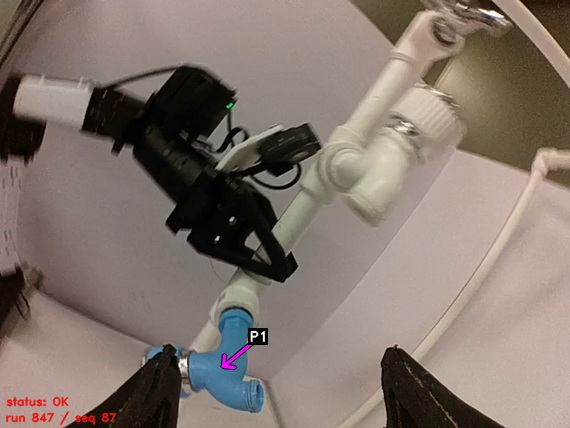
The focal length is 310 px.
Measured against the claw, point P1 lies left.
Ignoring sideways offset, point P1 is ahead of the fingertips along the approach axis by 51 mm.
